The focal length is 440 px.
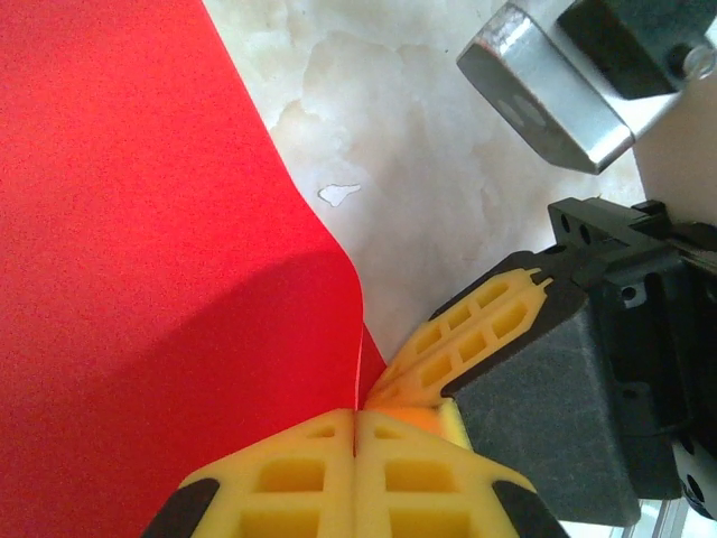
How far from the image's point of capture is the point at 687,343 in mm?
95

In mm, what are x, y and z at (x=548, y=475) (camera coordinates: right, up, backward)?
(47, -48, -103)

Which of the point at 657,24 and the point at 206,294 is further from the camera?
the point at 206,294

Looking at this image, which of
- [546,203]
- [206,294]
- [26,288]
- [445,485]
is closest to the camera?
[445,485]

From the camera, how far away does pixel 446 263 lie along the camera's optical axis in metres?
0.17

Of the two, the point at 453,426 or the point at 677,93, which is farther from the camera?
the point at 453,426

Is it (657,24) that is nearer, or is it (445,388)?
(657,24)

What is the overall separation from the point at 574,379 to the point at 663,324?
0.02m

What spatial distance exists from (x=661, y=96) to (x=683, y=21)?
0.01 metres

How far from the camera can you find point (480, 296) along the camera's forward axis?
0.13 meters

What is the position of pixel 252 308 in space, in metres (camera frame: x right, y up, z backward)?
(-0.027, -0.010, -0.121)

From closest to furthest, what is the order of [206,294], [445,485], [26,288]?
1. [445,485]
2. [26,288]
3. [206,294]

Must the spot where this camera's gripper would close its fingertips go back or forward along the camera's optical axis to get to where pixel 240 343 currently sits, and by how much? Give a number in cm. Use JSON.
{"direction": "forward", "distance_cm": 2.4}

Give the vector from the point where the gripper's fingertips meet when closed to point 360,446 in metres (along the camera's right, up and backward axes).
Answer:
(0.001, 0.005, 0.019)

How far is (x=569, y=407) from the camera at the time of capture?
0.321ft

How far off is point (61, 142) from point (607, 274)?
4.93 inches

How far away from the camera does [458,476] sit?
0.07 meters

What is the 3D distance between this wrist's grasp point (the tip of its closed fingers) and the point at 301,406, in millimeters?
36

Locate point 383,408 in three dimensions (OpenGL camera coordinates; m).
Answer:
(0.009, -0.038, -0.122)

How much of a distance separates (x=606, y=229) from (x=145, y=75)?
127 millimetres

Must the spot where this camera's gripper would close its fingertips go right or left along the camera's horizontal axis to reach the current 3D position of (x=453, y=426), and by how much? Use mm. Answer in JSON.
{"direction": "right", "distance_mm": 23}

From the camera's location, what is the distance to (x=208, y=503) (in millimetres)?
58

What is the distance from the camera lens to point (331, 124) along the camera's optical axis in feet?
0.47

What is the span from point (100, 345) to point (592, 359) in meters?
0.11

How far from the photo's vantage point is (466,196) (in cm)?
17.8

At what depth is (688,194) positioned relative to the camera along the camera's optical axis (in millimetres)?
107
